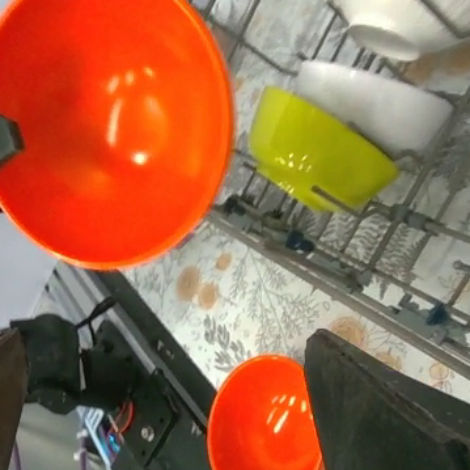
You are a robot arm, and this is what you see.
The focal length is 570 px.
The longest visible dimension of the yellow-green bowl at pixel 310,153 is 3.8 in.
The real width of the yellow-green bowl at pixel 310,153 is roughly 2.3 in.
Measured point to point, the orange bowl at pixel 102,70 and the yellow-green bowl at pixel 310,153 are 6.9 in apart.
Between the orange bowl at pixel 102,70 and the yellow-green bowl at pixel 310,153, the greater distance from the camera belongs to the yellow-green bowl.
